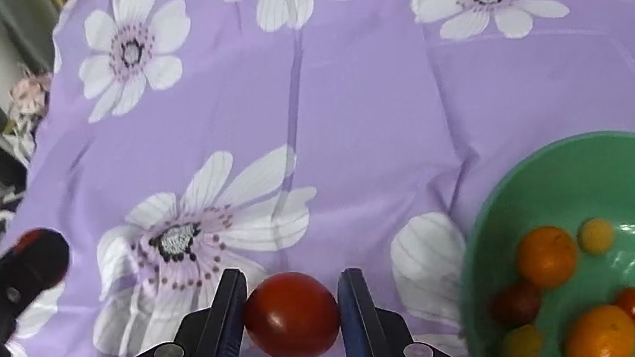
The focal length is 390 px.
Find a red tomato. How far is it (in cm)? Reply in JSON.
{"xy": [292, 319], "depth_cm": 10.8}
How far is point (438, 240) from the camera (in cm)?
23.8
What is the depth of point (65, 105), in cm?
65.3
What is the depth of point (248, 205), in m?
0.34
